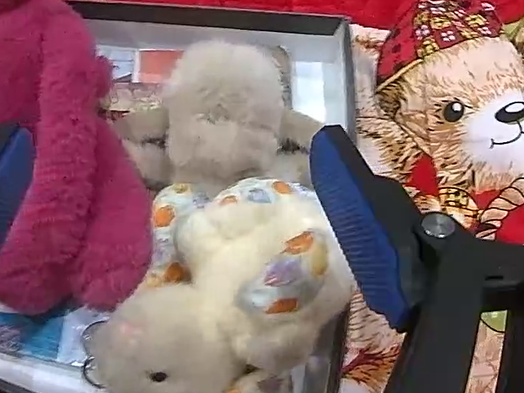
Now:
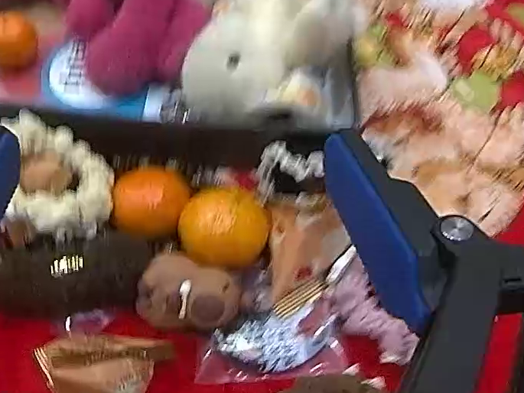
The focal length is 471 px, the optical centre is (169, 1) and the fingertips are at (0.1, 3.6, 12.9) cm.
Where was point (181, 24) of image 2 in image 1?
[109, 225]
